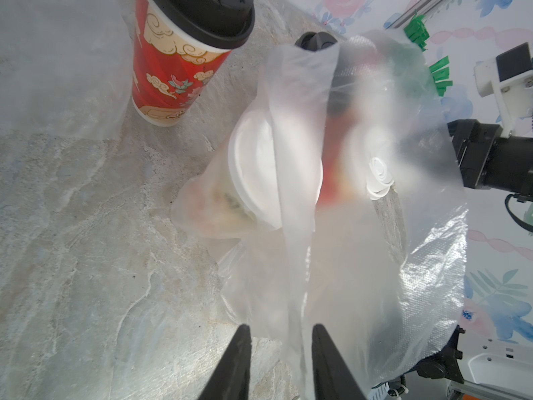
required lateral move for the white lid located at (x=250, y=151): left
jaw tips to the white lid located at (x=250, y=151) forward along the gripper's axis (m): 0.094
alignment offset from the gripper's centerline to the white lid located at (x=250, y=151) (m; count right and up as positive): [-0.024, 0.048]
